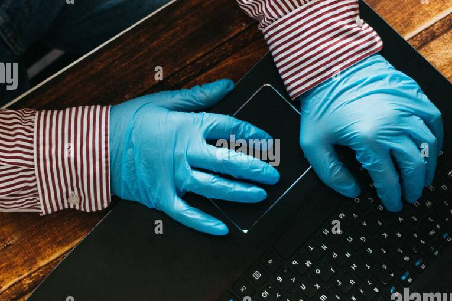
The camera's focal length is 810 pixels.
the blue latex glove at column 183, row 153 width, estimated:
10.7 cm
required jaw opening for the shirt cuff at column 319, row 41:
7.3 cm
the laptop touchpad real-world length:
10.8 cm
